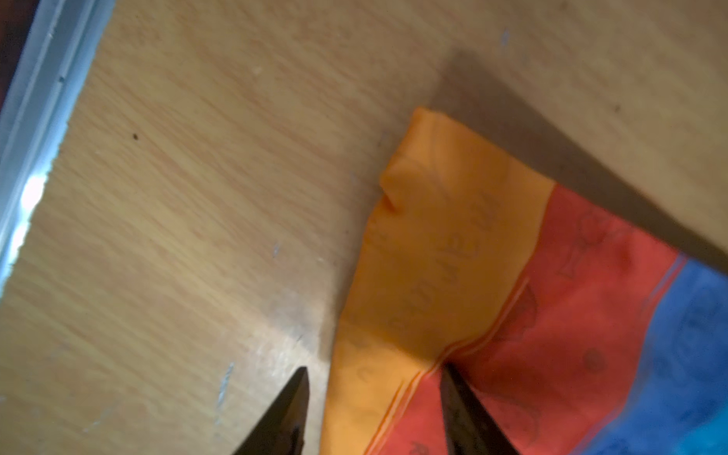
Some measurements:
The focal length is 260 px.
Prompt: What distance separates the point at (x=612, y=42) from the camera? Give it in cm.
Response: about 8.5 cm

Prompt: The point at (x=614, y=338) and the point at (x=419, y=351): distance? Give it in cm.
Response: about 6.9 cm

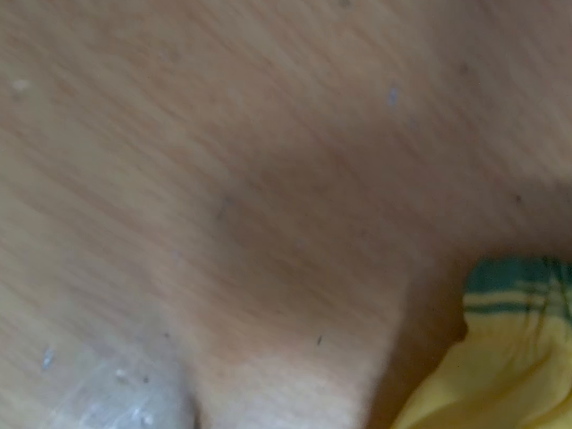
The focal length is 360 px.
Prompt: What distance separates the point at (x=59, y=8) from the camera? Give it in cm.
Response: about 8.8 cm

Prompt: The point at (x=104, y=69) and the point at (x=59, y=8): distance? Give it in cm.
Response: about 1.4 cm

